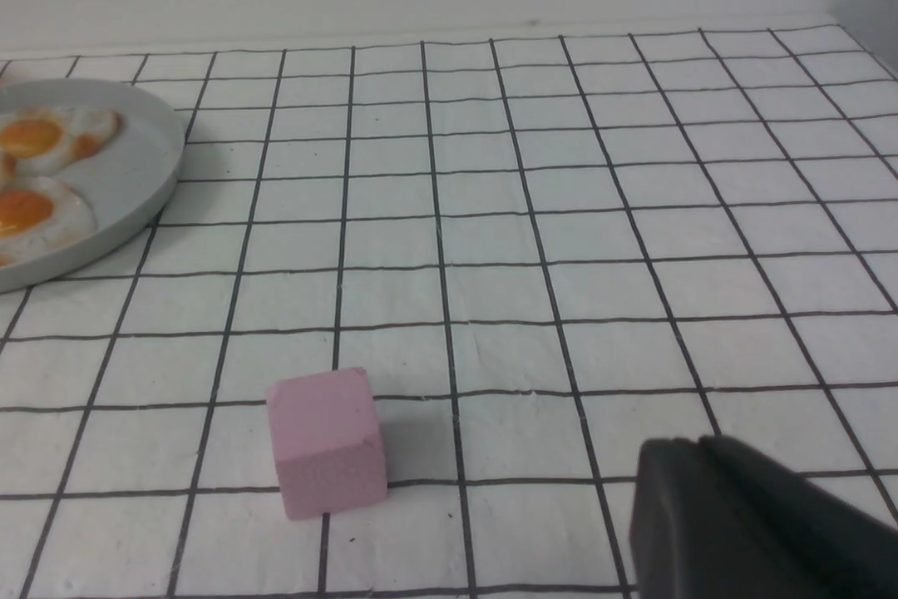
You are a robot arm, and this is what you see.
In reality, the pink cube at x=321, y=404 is 3.4 centimetres wide.
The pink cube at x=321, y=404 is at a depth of 25.0 centimetres.
